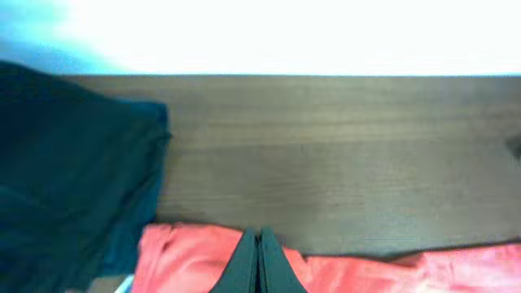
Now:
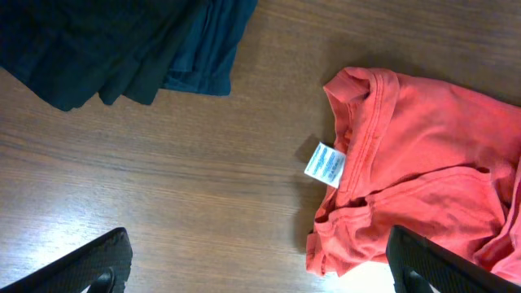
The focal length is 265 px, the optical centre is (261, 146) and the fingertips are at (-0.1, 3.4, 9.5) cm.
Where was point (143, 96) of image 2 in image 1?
[82, 285]
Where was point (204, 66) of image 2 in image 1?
[125, 254]
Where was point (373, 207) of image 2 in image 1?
out of view
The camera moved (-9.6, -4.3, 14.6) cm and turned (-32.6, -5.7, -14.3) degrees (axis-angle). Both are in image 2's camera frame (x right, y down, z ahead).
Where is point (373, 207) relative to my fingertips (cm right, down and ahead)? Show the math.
Same point in image 1: out of view, so can't triangulate
Depth ≈ 26.7 cm
Right of the camera = (x - centre x) * depth / focal length = (373 - 261) * 26.7 / 265 = 11.3 cm
Down from the camera = (y - centre y) * depth / focal length = (207 - 146) * 26.7 / 265 = 6.1 cm
Offset = (right, down, depth) - fingertips = (11.3, 6.1, 26.7) - (-0.1, 3.4, 9.5) = (11.4, 2.7, 17.2) cm
Would closing now pinch that exact spot? no
